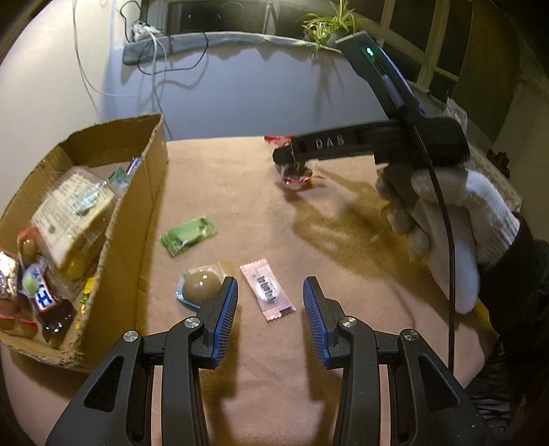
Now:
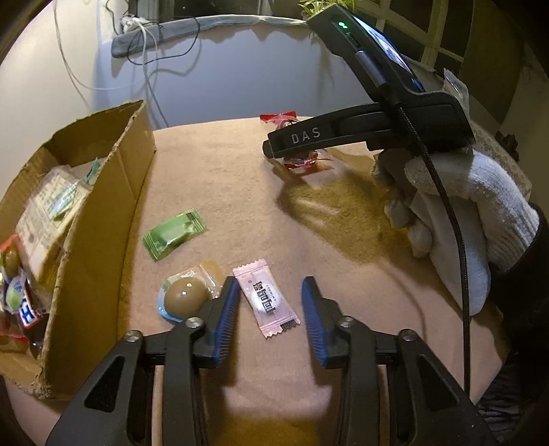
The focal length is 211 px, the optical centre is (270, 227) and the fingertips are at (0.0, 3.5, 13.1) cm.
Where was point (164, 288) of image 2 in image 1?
[185, 277]
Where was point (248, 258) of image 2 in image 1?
[253, 257]
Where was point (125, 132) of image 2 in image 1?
[150, 143]
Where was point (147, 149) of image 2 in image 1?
[162, 159]
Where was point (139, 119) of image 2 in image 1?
[159, 132]
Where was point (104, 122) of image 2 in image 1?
[122, 130]
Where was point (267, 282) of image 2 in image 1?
[268, 277]
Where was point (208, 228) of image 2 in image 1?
[218, 232]
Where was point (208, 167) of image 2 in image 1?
[216, 180]
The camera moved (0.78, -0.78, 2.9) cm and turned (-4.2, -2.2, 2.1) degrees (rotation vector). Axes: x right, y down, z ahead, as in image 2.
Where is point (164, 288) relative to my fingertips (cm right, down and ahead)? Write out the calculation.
Match in image 1: (185, 277)
Lens distortion: too large to triangulate
Estimated depth: about 11.6 cm
Right of the camera: about -6.6 cm
Down from the camera: about 3.8 cm
From the fingertips = (right, down, depth) - fingertips = (-6.6, 3.8, 11.6) - (0.0, 3.5, 13.1) = (-6.6, 0.3, -1.5) cm
Between the fingers? no
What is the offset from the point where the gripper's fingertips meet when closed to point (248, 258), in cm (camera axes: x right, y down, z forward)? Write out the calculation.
Match in image 1: (253, 257)
Lens distortion: small
Corrected for the turn = (253, 257) rotated by (4.2, 2.2, -2.1) degrees = (262, 242)
Shift in y = 242 - 258 = -16 px
Pixels from centre = 242 - 227 = 15 px
Depth = (focal length * move down - pixels from centre * move ahead) / shift = (211 * (-0.78) - 15 * 2.9) / (-16) = (-164.58 - 43.5) / (-16) = -208.08 / (-16) = 13.0 cm
Right of the camera = (x - centre x) * depth / focal length = (248 - 270) * 13.0 / 211 = -1.4 cm
Down from the camera = (y - centre y) * depth / focal length = (258 - 227) * 13.0 / 211 = 1.9 cm
From the fingertips = (right, down, depth) - fingertips = (-1.4, 1.9, 13.0) - (0.0, 3.5, 13.1) = (-1.4, -1.6, -0.1) cm
Between the fingers? maybe
